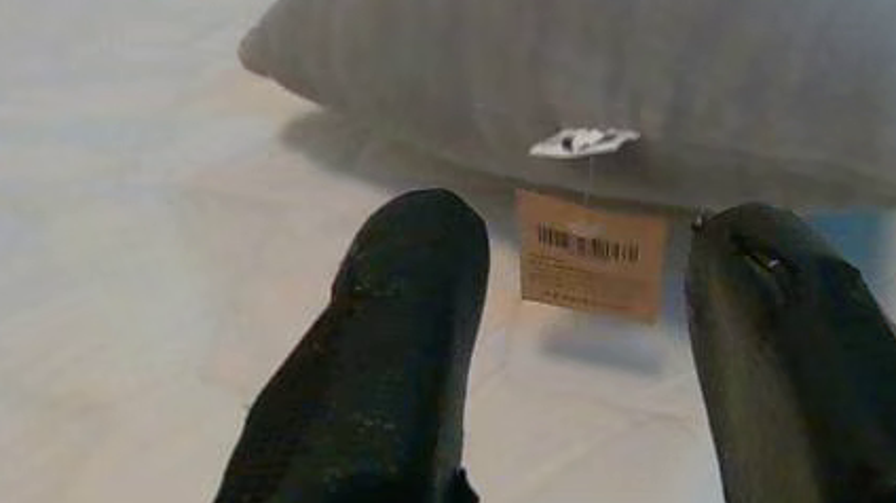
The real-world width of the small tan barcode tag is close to 4.4 cm.
